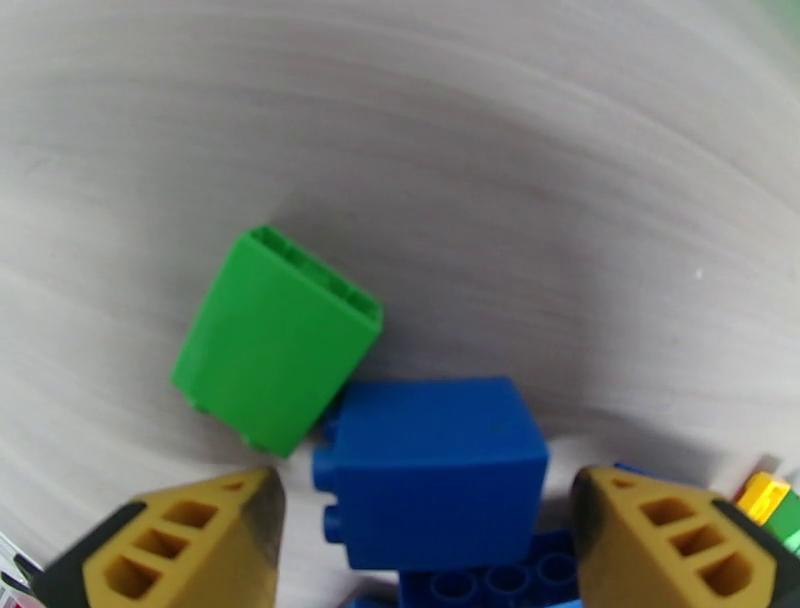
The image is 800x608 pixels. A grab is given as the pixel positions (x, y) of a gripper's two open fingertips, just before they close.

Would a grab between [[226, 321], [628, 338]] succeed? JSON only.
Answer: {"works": false, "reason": "finger_hits_object"}

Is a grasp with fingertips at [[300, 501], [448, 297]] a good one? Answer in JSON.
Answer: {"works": true}

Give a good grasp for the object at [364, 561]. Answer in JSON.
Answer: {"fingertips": [[294, 501], [454, 293]]}

